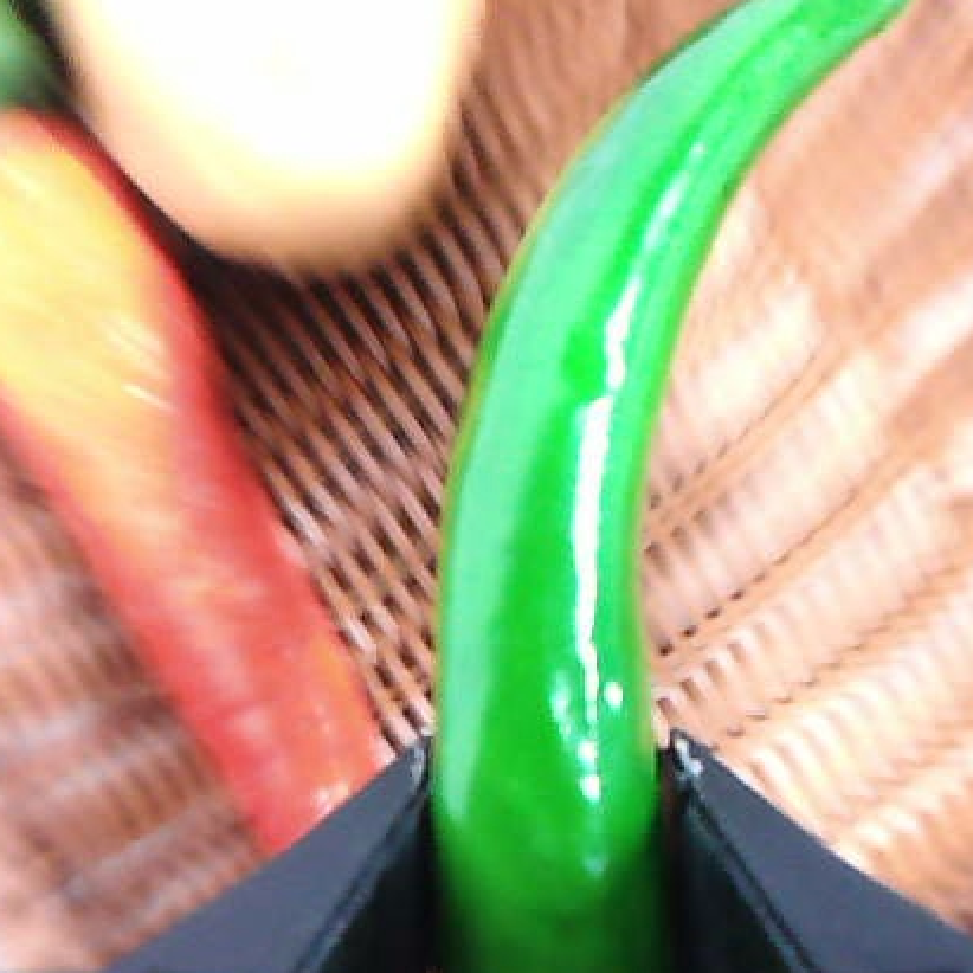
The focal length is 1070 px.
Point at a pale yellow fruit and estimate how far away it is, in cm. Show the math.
Position in the image: (282, 112)
Edges: (93, 126), (450, 126)
Apparent size = 450 - 93 = 357 px
Actual size ≈ 5.7 cm
Distance from the camera = focal length · actual size / apparent size = 1070 · 5.7 / 357 = 17.1 cm
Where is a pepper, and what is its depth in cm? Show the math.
Position in the image: (8, 240)
Edges: (3, 437), (196, 305)
Apparent size = √((196 - 3)² + (437 - 305)²) = 234 px
Actual size ≈ 3.8 cm
Distance from the camera = focal length · actual size / apparent size = 1070 · 3.8 / 234 = 17.4 cm
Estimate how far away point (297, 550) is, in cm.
20.5
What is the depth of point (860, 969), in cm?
7.9
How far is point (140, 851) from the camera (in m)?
0.17
